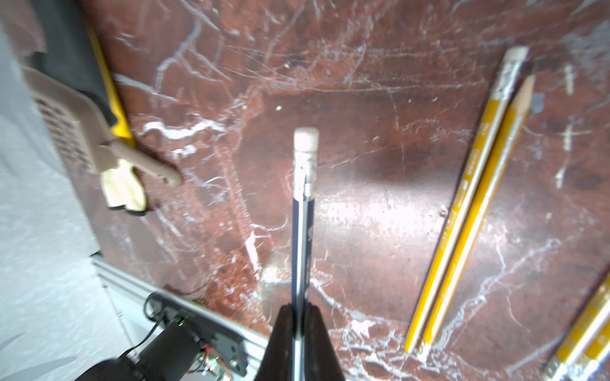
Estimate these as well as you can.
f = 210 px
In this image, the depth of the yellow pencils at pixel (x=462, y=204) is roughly 11.8 cm.
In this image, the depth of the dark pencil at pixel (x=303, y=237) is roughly 7.8 cm.
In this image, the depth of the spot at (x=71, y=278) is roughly 44.4 cm.
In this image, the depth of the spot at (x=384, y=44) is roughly 11.4 cm.
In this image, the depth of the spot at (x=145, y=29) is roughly 18.5 cm.
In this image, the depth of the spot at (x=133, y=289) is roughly 41.0 cm.
